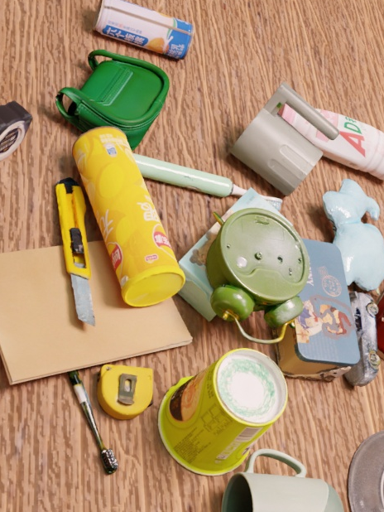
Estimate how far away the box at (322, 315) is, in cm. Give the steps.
Edges: (322, 242), (316, 379)
True span ≈ 16.9 cm
Span in the image = √((322 - 316)² + (379 - 242)²) = 137 px
Focal length ≈ 760 px
Depth = focal length × true span / span in the image = 760 × 16.9 / 137 = 93.8 cm
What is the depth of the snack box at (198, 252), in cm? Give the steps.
Edges: (257, 192), (187, 303)
True span ≈ 16.2 cm
Span in the image = √((257 - 187)² + (303 - 192)²) = 131 px
Depth = focal length × true span / span in the image = 760 × 16.2 / 131 = 94.0 cm
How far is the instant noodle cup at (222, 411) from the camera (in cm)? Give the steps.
Edges: (273, 360), (174, 459)
True span ≈ 14.4 cm
Span in the image = √((273 - 174)² + (459 - 360)²) = 140 px
Depth = focal length × true span / span in the image = 760 × 14.4 / 140 = 78.2 cm
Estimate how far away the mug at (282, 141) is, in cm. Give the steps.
Edges: (312, 106), (257, 174)
True span ≈ 11.8 cm
Span in the image = √((312 - 257)² + (174 - 106)²) = 87 px
Depth = focal length × true span / span in the image = 760 × 11.8 / 87 = 103.1 cm
